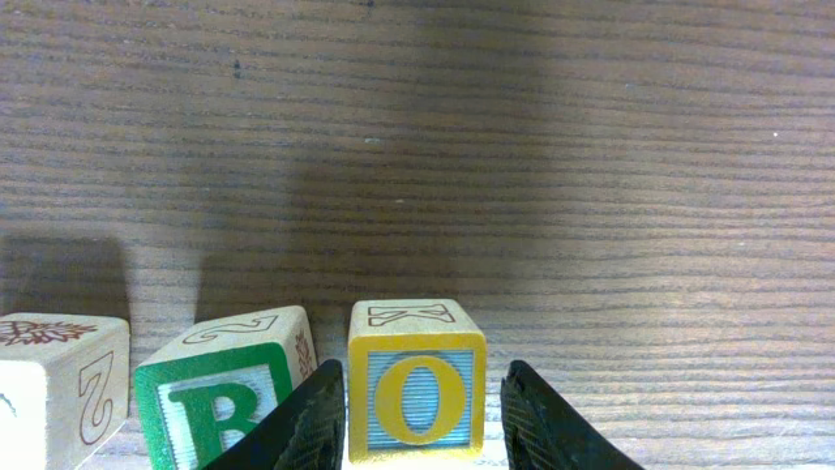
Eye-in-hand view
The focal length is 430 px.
If the image were mistakenly rotated 180 degrees, which side of centre would the cube at x=218, y=377 land on, left or right?
=> right
If every pixel's x is replaced by image width minus x, does the cube at x=218, y=377 then sit to the left or right of the block at x=415, y=340?
=> right
